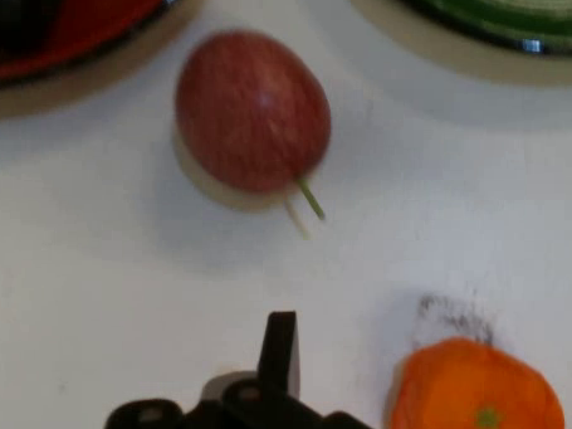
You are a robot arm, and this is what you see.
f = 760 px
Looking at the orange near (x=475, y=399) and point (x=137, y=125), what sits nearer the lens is the orange near (x=475, y=399).
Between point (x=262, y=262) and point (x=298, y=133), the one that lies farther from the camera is point (x=262, y=262).
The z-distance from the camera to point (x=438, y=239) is 323 mm.
